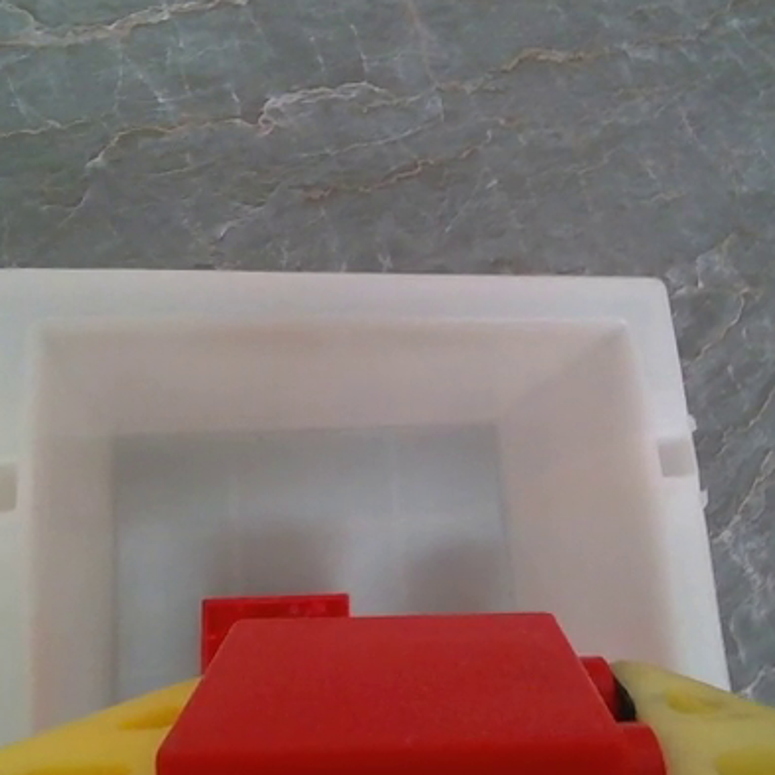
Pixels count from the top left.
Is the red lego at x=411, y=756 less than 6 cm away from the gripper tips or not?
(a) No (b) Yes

(b) Yes

